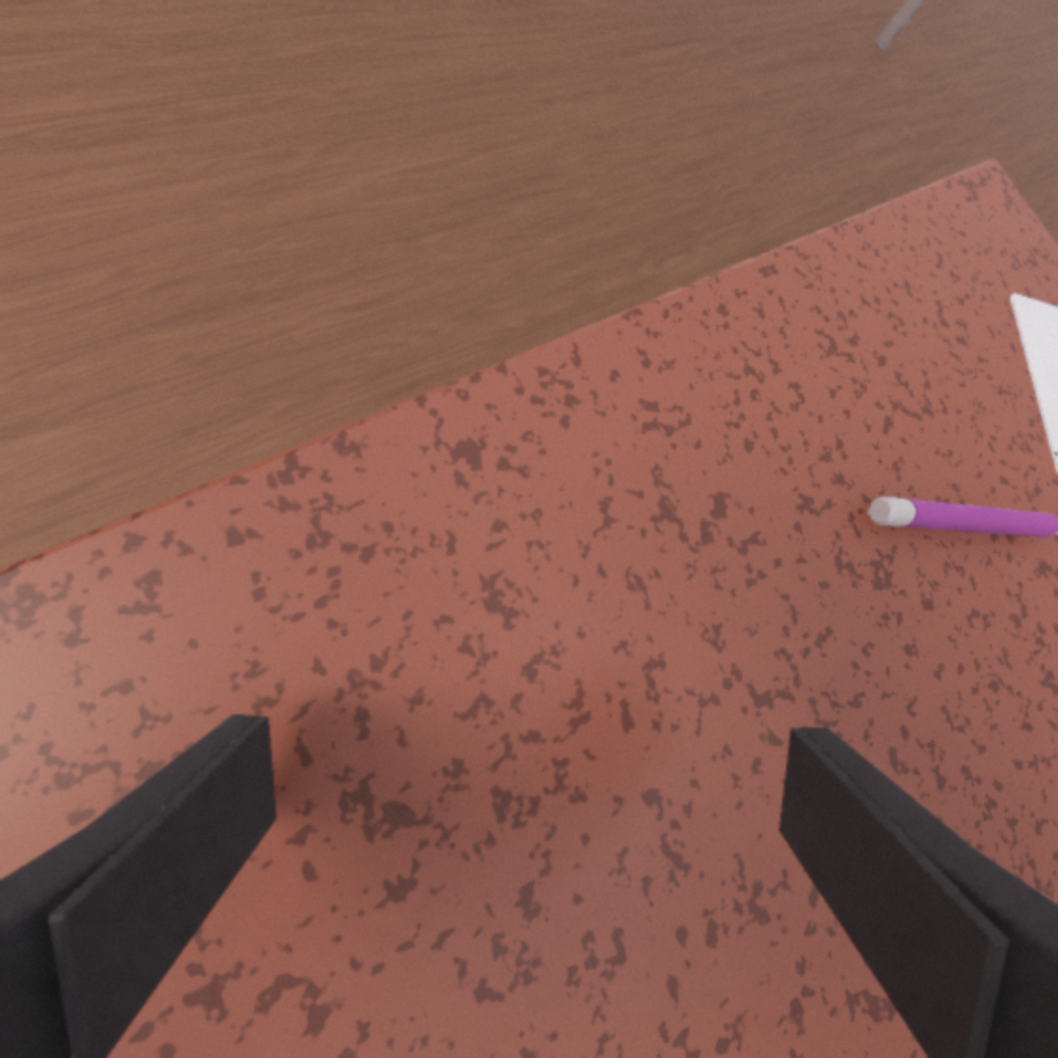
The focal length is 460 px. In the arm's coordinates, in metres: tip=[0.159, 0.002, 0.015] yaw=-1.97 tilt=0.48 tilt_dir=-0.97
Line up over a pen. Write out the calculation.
Pen: pixel (960, 518)
Spot straight below the gripper: (502, 747)
Error right in the picture ≈ 0.146 m
Error up in the picture ≈ 0.064 m
Picture right, in the arm's axes = (cos(yaw), sin(yaw)) = (cos(-1.97), sin(-1.97)) = (-0.389, -0.921)
Picture up, in the arm's axes = (-sin(yaw), cos(yaw)) = (0.921, -0.389)
Move = error right × picture right + error up × picture up = 0.146 × (-0.389, -0.921) + 0.064 × (0.921, -0.389) = (0.002, -0.159) m
Target = tip + move = (0.159, 0.002) + (0.002, -0.159) = (0.161, -0.157) m
Length of the move = √(0.002² + (-0.159)²) = 0.159 m
Already lined up (within 0.02 m)? 0.159 ≥ 0.02, so no
